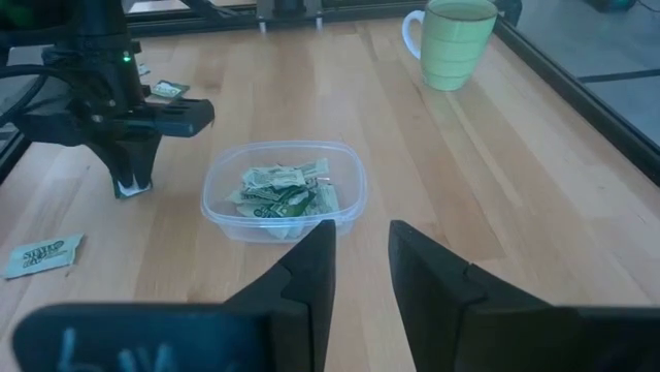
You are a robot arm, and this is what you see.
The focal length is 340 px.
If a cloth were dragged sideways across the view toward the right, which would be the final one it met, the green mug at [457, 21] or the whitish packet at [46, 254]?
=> the green mug
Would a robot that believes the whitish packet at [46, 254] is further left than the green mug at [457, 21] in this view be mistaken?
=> no
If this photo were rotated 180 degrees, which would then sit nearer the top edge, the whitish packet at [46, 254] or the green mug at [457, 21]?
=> the whitish packet
